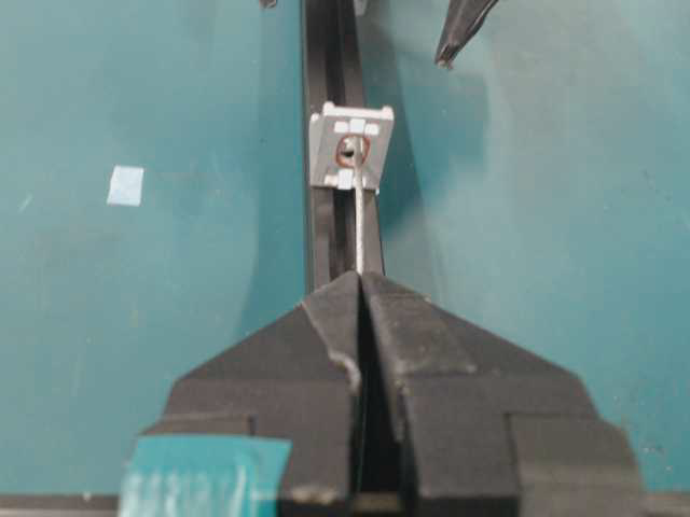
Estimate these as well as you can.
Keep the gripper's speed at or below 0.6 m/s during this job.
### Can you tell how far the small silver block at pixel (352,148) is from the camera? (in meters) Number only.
0.19

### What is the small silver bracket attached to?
A dark metal rail

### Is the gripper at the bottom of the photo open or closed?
The gripper is closed, with its finger tips together.

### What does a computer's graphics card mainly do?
It creates the images that are shown on the screen.

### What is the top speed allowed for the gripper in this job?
0.6 m/s

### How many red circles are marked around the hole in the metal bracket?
One

